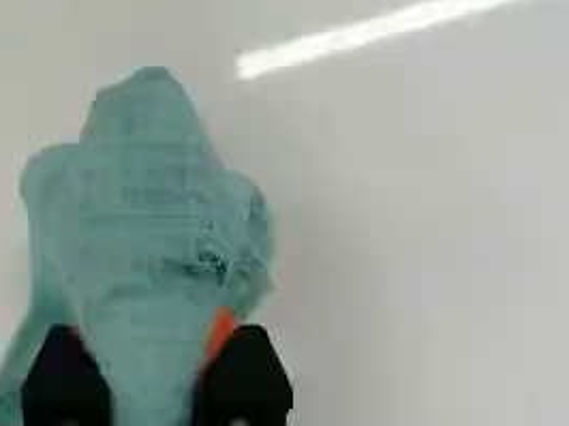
Would the spot at pixel x=375, y=234 be more than 10 inches from the camera in this shot? Return a boolean.
True
Quick one: depth of the spot at pixel x=561, y=157, in inches?
14.0
Tell me the distance between the camera and the spot at pixel x=435, y=277. Use inches.
12.9
In this picture, how far from the camera is the spot at pixel x=37, y=105, in inches?
11.6
depth from camera for the spot at pixel x=542, y=7
Use inches.
14.7
